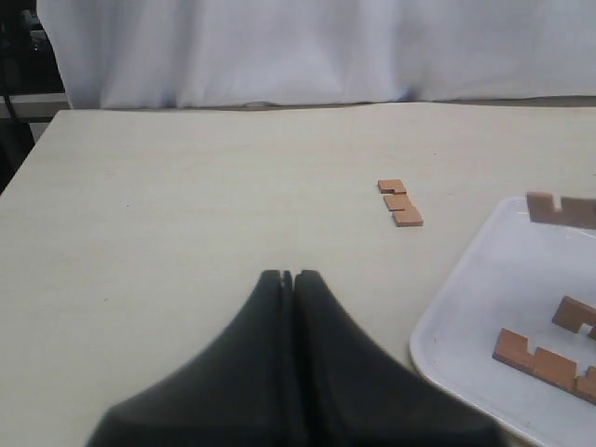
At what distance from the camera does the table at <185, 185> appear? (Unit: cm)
50.2 cm.
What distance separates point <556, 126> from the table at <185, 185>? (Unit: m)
Roughly 0.477 m.
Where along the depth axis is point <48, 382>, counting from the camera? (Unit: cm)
Around 30.6 cm.
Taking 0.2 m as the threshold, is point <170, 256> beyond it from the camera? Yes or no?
yes
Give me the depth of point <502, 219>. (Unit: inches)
Point <502, 219> sits about 17.4 in away.
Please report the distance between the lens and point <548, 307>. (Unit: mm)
It's 352 mm away.
